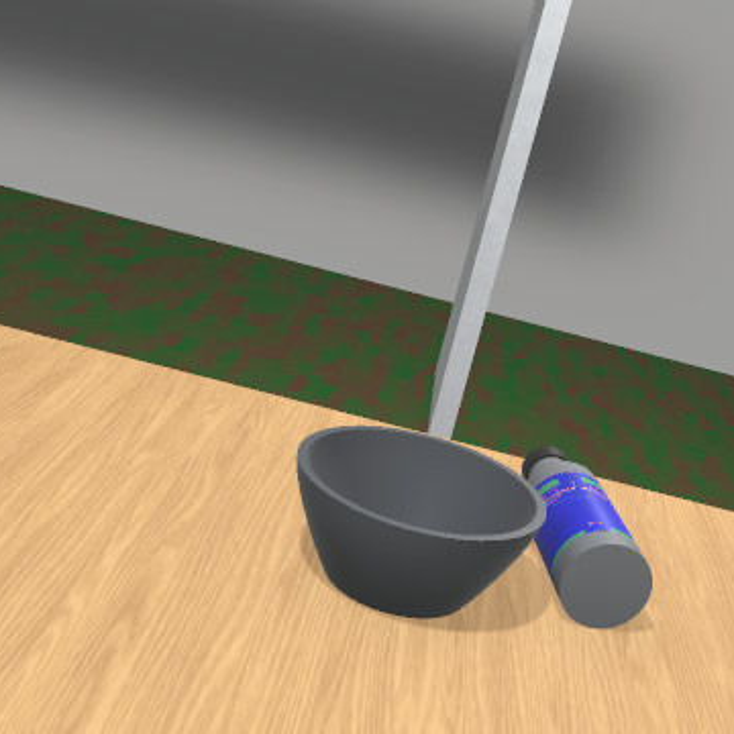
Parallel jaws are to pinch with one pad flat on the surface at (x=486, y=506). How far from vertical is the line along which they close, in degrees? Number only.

67

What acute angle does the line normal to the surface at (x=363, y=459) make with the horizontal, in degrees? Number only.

21

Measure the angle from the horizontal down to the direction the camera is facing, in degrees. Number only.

17

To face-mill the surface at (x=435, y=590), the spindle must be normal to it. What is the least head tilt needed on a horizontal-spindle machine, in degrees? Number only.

27

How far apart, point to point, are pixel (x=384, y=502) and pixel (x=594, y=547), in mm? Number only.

117

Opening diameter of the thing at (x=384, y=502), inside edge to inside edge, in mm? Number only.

117

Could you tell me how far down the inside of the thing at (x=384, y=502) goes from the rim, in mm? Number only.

48

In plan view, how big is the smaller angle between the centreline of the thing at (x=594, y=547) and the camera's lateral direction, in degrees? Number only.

86

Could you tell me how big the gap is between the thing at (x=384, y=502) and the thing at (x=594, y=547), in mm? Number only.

22

